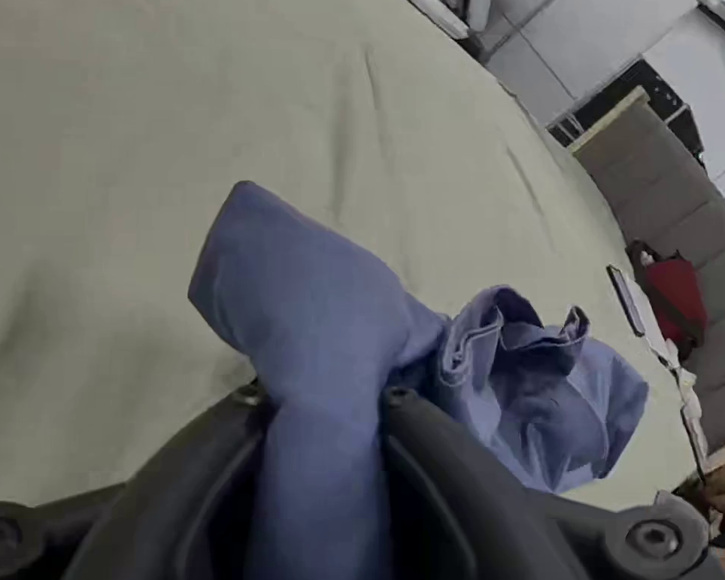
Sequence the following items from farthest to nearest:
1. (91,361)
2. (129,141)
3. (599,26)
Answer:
(599,26), (129,141), (91,361)

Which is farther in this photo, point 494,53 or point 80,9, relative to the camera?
point 494,53

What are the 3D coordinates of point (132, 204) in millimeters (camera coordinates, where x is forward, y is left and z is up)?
(164, 99, 33)

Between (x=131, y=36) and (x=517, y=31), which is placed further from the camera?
(x=517, y=31)

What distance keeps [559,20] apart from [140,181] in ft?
11.943

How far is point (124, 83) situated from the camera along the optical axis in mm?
183

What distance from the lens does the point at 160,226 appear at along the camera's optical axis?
0.170 meters

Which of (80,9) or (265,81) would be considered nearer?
(80,9)

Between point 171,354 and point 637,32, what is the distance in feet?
11.087

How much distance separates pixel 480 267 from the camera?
1.219 feet

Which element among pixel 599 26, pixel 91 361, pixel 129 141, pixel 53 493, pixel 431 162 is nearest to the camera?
pixel 53 493

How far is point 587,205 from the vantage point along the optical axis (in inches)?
40.13

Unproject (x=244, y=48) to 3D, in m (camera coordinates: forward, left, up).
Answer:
(0.278, 0.090, 0.180)

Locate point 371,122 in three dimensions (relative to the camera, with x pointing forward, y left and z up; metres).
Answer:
(0.362, -0.009, 0.149)

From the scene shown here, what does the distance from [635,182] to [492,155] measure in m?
0.909

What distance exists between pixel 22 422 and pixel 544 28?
3.763 m

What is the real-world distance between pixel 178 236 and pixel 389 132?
263mm

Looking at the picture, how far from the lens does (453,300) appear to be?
311 millimetres

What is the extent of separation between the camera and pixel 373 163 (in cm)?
32.6

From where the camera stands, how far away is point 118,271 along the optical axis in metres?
0.148

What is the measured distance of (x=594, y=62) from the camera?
2499mm

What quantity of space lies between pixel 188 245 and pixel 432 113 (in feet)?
1.373

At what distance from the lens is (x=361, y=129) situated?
342mm
